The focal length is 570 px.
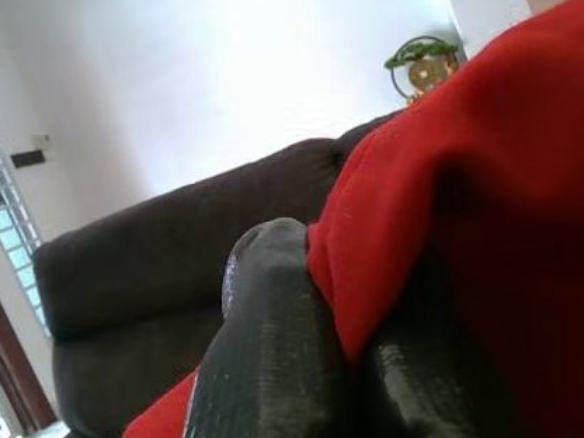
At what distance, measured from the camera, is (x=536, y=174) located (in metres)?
0.064

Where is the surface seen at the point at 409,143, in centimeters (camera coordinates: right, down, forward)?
(1.4, -0.9, 6.5)

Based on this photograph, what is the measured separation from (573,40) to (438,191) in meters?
0.024

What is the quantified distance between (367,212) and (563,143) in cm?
2.3

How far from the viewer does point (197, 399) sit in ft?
0.185

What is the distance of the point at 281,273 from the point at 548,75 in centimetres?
3.8

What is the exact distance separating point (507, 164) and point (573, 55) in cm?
1.5

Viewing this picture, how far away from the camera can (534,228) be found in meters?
0.068

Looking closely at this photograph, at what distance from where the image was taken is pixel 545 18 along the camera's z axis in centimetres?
6.9

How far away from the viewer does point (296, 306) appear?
61 millimetres

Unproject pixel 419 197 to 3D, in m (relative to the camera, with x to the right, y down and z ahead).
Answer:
(0.014, -0.002, 0.062)

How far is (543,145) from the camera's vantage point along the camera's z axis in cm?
6.4

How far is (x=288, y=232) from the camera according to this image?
7.8cm

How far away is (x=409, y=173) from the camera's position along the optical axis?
6.2 centimetres

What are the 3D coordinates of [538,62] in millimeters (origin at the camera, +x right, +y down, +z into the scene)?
(28, -18, 64)

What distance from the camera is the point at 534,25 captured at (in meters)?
0.068

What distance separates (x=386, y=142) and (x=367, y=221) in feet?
0.036
